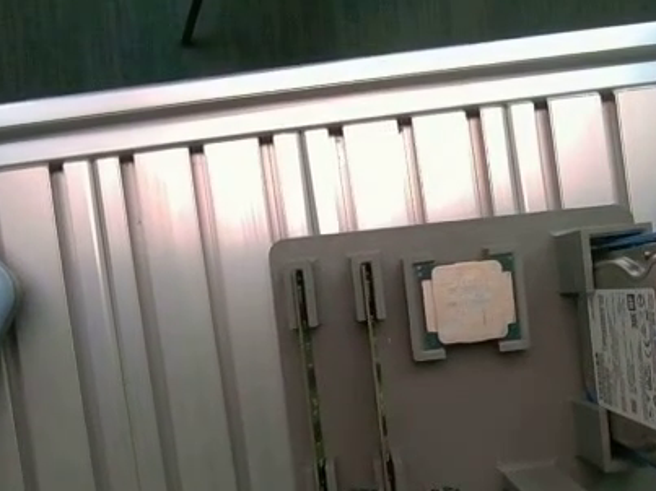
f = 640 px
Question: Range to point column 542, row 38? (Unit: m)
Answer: The camera is separated from point column 542, row 38 by 0.377 m.

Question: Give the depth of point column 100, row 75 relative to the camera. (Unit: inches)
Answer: From the lens, point column 100, row 75 is about 49.4 in away.

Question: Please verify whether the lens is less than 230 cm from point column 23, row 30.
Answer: yes

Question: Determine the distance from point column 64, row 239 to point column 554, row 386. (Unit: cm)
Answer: The distance separating point column 64, row 239 and point column 554, row 386 is roughly 29.0 cm.

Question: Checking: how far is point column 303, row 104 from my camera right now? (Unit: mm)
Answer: Looking through the camera, point column 303, row 104 is about 378 mm away.

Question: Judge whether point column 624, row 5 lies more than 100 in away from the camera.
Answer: no

